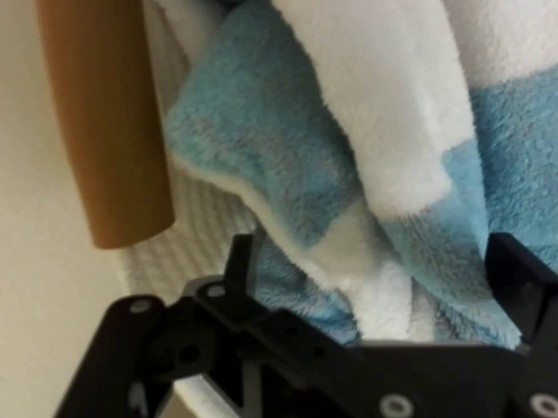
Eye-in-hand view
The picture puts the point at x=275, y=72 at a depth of 15.3 centimeters.
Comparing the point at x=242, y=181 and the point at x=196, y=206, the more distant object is the point at x=196, y=206.
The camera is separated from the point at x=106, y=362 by 9.0 centimeters.
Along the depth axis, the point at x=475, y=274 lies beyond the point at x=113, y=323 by 4.8 centimeters.
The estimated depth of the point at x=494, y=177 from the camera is 19.8 centimeters.
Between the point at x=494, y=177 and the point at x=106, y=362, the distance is 18.1 centimeters.
